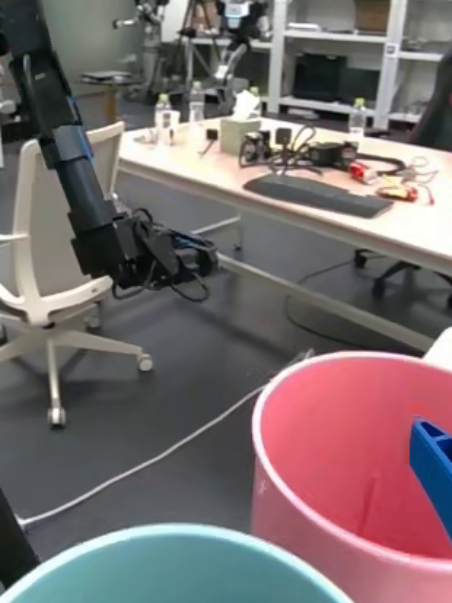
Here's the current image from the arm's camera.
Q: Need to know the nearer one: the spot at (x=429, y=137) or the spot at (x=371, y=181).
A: spot at (x=371, y=181)
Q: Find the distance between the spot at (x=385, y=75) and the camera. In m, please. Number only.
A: 6.51
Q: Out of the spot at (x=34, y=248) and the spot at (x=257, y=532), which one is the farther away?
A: spot at (x=34, y=248)
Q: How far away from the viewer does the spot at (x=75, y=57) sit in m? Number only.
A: 7.33
